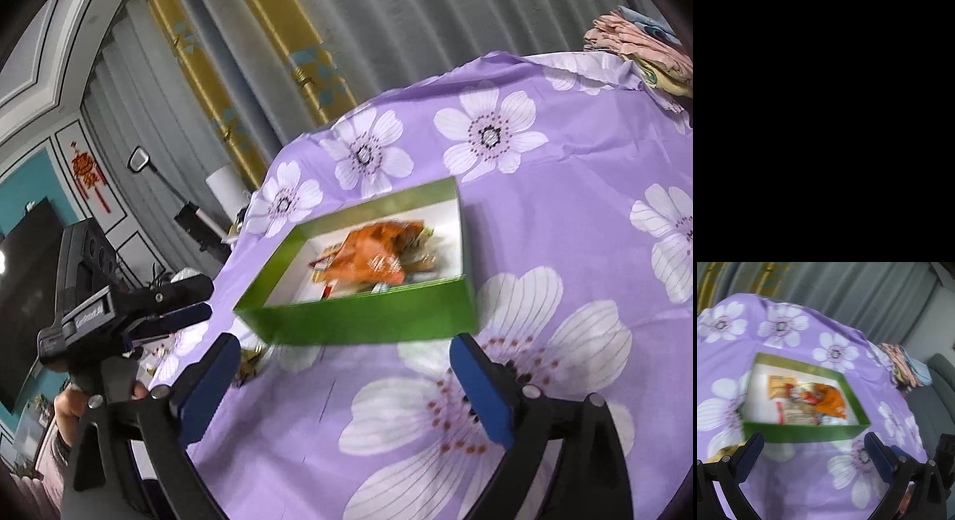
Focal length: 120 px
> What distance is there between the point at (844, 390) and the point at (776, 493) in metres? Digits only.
0.322
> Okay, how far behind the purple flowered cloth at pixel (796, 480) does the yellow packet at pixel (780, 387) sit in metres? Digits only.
0.104
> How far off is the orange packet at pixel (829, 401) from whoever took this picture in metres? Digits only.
0.242
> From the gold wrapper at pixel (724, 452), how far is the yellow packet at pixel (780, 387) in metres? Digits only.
0.190
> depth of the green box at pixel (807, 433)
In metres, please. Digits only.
0.199
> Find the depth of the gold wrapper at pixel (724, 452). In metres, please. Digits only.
0.102
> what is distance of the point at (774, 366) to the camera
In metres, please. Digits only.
0.304
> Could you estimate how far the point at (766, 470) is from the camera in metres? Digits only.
0.154
